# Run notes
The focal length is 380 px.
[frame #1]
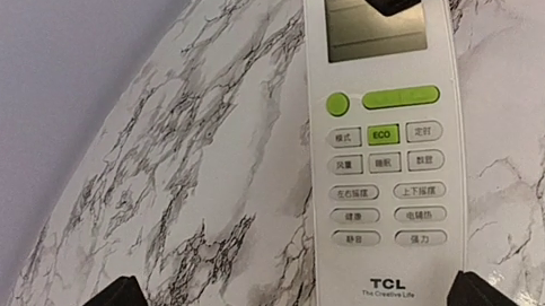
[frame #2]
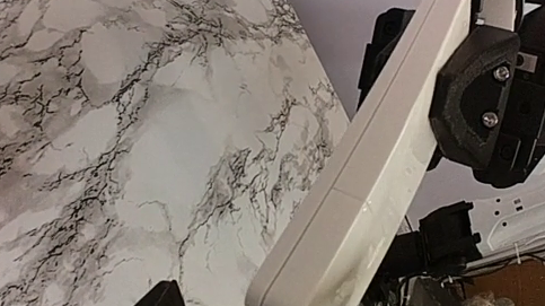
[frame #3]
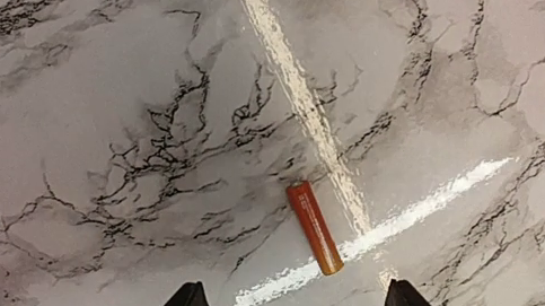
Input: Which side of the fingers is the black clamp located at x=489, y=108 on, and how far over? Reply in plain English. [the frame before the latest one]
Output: Roughly 0.086 m right for the black clamp located at x=489, y=108.
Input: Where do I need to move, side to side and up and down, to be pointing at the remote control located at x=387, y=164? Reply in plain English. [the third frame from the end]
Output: 0.030 m right and 0.019 m up, then it's aligned.
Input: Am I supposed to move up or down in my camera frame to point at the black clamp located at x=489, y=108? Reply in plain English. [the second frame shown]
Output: Up from the camera's view.
